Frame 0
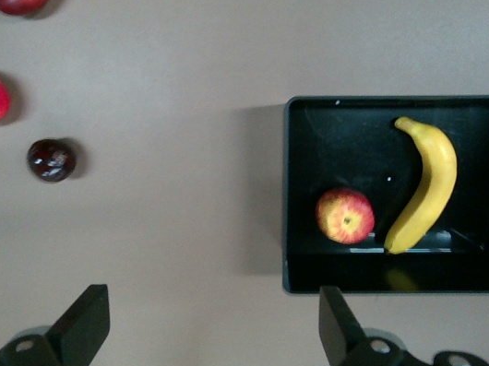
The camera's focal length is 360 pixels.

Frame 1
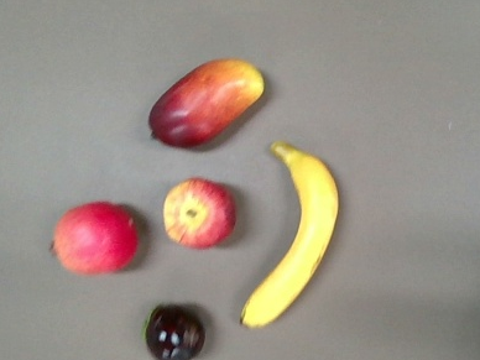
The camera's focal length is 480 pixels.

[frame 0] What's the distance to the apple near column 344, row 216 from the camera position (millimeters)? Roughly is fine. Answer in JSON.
{"value_mm": 456}
